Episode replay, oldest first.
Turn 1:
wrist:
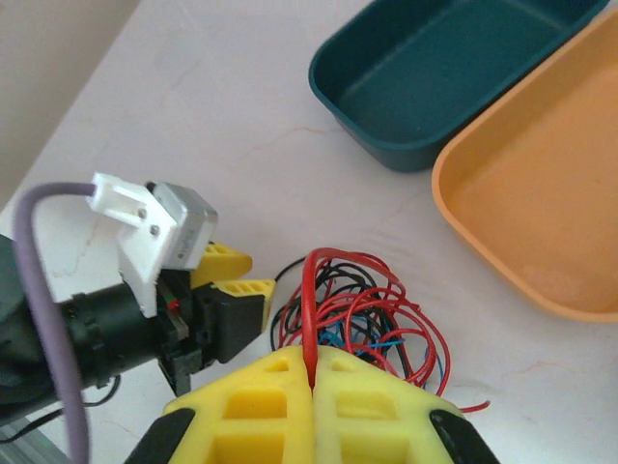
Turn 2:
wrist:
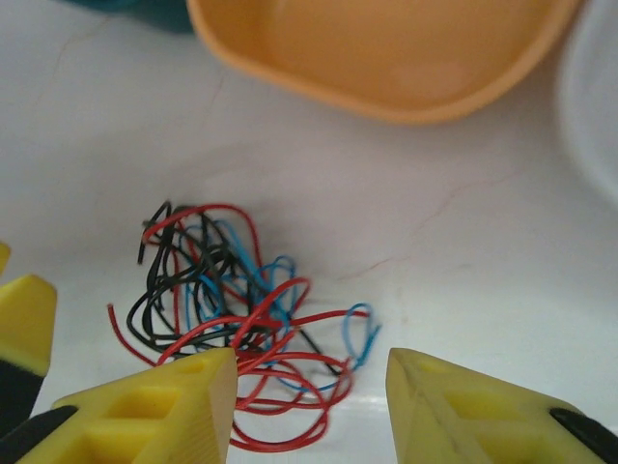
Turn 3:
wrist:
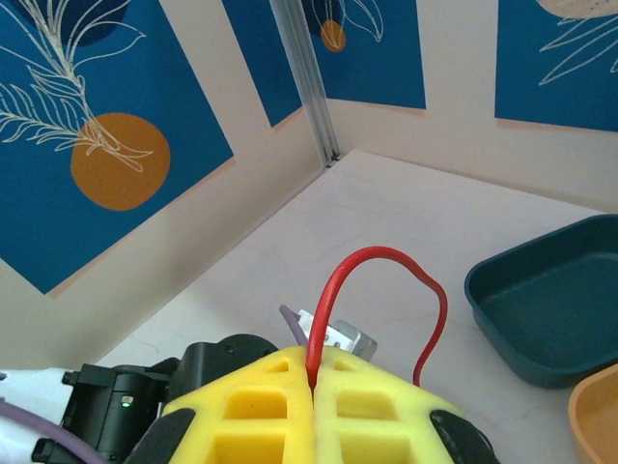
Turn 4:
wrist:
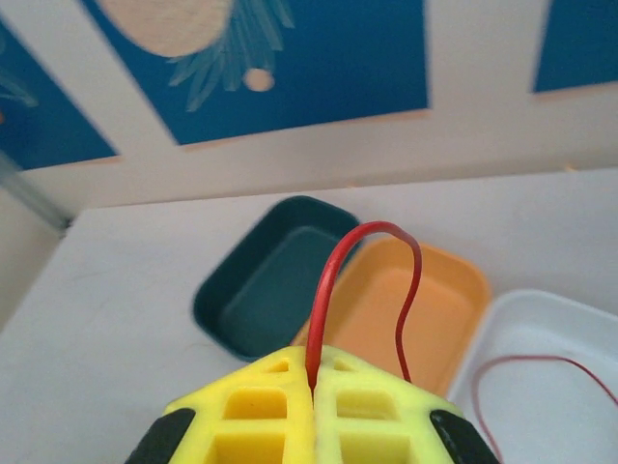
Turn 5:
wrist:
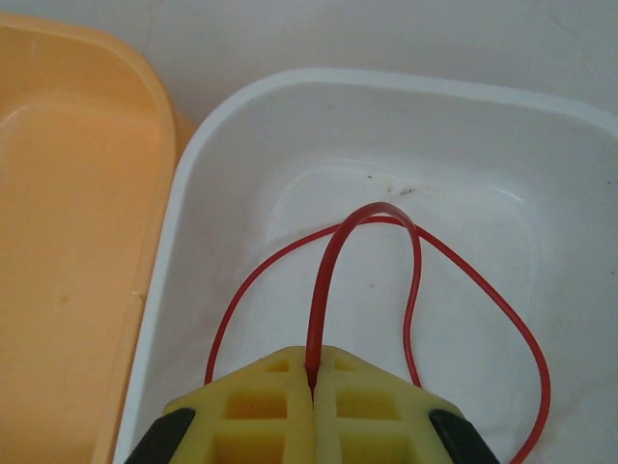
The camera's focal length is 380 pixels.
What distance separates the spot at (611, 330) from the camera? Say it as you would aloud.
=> thirteen centimetres
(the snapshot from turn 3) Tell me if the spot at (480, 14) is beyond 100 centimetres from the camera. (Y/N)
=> N
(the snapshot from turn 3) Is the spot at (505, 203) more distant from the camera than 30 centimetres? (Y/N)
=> Y
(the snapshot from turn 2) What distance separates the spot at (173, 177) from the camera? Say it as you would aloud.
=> twenty-seven centimetres
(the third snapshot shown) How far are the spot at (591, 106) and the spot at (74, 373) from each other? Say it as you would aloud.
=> sixty-five centimetres
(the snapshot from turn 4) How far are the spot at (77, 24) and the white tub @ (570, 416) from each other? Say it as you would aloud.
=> seventy-four centimetres
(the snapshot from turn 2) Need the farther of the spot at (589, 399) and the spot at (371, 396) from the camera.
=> the spot at (371, 396)
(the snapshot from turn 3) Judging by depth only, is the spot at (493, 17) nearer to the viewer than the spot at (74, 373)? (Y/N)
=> N
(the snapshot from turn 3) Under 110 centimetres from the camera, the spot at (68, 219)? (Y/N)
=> Y
